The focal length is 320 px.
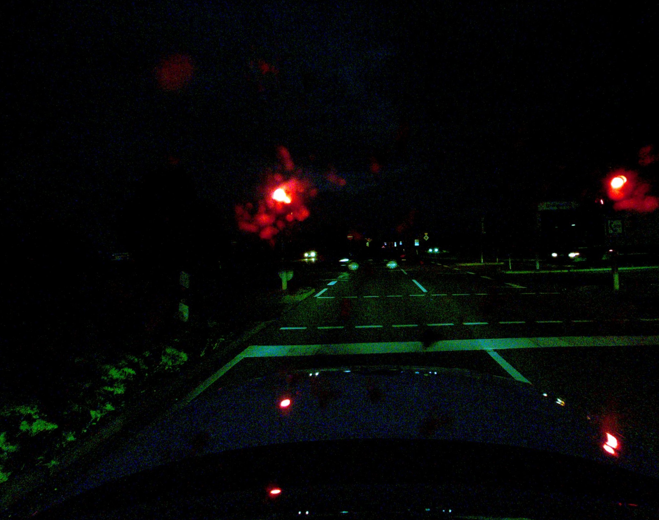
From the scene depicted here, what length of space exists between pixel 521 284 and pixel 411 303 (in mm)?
6209

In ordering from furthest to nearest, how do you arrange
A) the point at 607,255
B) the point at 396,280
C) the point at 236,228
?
the point at 236,228, the point at 607,255, the point at 396,280

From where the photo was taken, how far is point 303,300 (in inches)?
381

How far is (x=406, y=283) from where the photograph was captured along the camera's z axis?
12826mm

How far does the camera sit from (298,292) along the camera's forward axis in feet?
34.2

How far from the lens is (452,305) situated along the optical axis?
779cm

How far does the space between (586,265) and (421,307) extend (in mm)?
17347

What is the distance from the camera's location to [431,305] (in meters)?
7.84

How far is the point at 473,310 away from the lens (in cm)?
713

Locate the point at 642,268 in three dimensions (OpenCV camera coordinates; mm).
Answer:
(16132, 508, 14570)

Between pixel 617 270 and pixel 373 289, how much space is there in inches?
524

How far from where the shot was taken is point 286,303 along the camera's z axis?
9.12 m

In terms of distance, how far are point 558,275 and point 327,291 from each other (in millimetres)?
11336

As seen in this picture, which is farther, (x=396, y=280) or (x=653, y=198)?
(x=396, y=280)

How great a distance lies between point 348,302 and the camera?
29.5 feet

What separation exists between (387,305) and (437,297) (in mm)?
1867

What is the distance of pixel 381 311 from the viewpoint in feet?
24.5

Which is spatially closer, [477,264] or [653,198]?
[653,198]

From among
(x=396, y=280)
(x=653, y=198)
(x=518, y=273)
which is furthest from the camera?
(x=518, y=273)

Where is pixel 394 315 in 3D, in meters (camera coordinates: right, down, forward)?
(1.46, 1.22, 7.05)

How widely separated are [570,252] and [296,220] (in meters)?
20.3

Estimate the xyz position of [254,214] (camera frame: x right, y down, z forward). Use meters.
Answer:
(-8.21, -5.02, 36.84)

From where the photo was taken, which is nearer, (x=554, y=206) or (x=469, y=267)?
(x=554, y=206)
